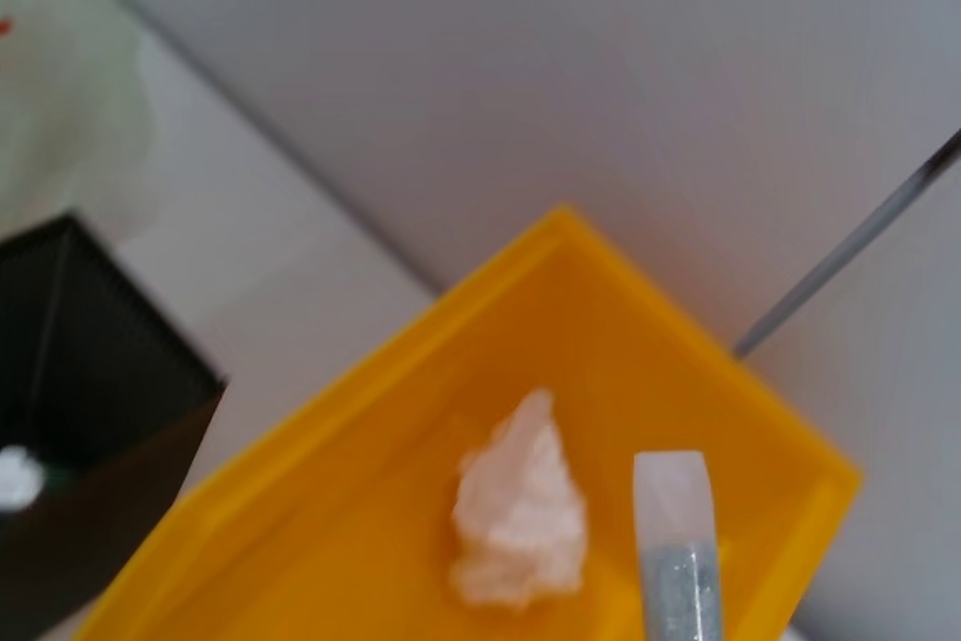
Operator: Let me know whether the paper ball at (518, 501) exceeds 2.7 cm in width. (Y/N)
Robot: Y
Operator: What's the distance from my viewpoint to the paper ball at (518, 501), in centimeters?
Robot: 36.7 cm or so.
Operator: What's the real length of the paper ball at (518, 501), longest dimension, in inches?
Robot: Somewhere around 3.0 in.
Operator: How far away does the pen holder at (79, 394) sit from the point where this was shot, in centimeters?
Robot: It's roughly 33.0 cm from the lens.
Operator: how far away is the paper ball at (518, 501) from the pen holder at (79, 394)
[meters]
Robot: Somewhere around 0.156 m.
